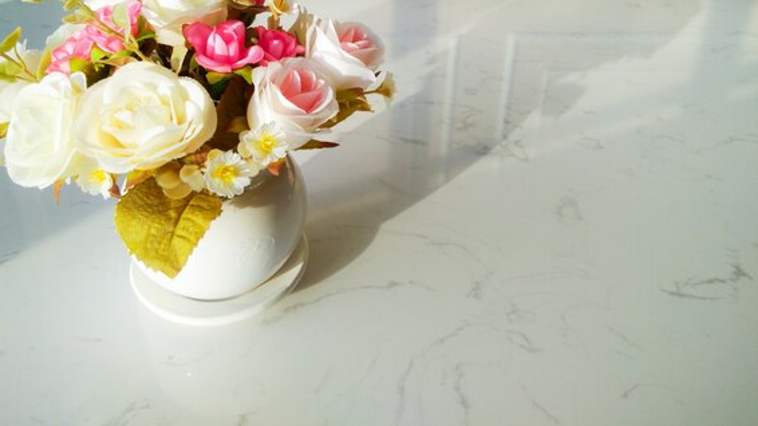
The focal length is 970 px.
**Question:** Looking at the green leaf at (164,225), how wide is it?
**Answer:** 5.2 centimeters, roughly.

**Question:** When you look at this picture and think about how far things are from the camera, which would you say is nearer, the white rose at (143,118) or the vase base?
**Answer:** The white rose.

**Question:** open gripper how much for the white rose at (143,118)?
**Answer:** Approximately 6.3 centimeters.

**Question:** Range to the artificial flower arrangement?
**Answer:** Roughly 43.7 centimeters.

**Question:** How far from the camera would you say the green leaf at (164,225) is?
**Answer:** Looks like 46.8 centimeters.

